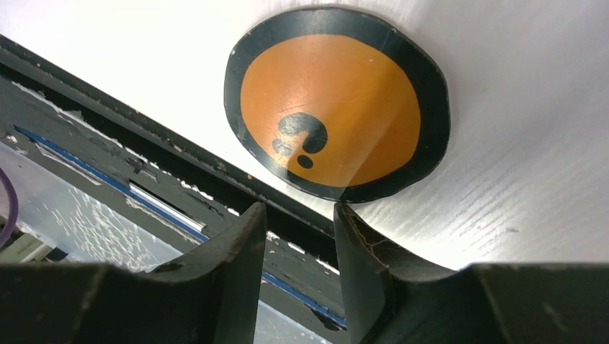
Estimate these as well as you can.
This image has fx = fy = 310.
camera range to the spot at <431, 222>: 5.1 in
the spot at <202, 200> compared to the spot at <59, 206>, nearer: the spot at <202, 200>
the spot at <47, 163> depth value: 11.4 in
viewer distance to the spot at <231, 200>: 7.8 in
3D distance between the spot at <202, 200> and the spot at <560, 170>: 7.3 in
range to the spot at <358, 21>: 3.5 in
camera-to-spot at <560, 170> distance: 3.7 in
est. distance the spot at <59, 206> to the spot at <47, 163>: 4.9 in
